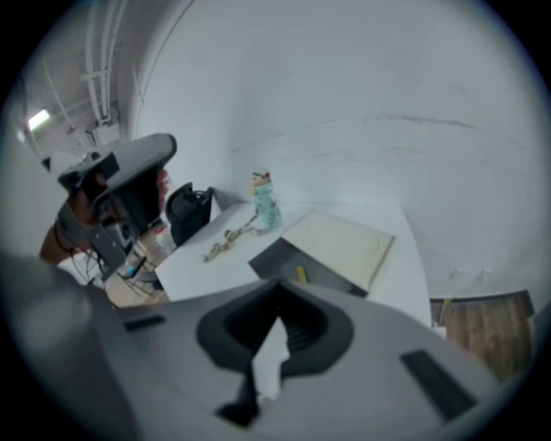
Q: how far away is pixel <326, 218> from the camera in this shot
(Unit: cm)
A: 33.7 centimeters.
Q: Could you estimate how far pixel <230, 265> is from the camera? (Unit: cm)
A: 37.7 centimeters.
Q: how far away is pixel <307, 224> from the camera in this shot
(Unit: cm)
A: 33.9 centimeters.
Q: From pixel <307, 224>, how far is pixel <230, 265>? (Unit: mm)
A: 267 millimeters.
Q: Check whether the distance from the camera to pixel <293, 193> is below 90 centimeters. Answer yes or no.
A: Yes.
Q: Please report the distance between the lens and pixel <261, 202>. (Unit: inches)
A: 16.9 inches.
